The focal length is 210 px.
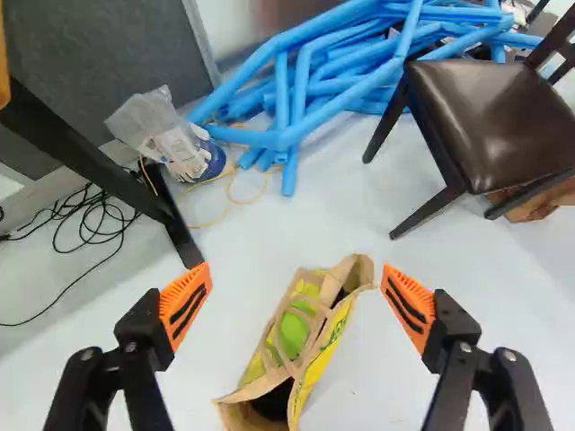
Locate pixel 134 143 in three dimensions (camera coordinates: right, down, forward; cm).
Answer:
(-58.0, -29.1, 76.7)

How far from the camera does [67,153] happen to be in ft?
1.361

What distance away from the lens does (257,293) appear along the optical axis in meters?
0.802

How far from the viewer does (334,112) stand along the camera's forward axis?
0.850 meters

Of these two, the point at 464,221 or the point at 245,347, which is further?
the point at 464,221

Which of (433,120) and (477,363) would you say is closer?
(477,363)

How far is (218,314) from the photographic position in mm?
775

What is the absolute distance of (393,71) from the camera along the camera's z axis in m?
0.900

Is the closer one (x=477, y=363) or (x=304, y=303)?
(x=477, y=363)

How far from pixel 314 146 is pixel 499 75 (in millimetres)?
677

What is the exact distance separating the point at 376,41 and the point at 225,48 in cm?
78.8

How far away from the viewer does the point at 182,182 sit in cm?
96.5

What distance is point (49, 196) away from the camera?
0.899m

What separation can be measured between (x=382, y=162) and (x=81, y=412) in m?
1.123

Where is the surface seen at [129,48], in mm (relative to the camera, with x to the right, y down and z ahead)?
(-548, -580, 692)

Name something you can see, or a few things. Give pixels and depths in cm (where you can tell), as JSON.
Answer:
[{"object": "floor", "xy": [359, 360], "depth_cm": 72.1}, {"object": "black coiled cable", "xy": [91, 220]}, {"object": "brown seat", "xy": [490, 111], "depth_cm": 54.6}, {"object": "yellow-and-brown paper bag", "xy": [301, 337]}]

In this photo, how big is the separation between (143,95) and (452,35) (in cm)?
141.1

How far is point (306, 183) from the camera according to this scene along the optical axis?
0.977 m
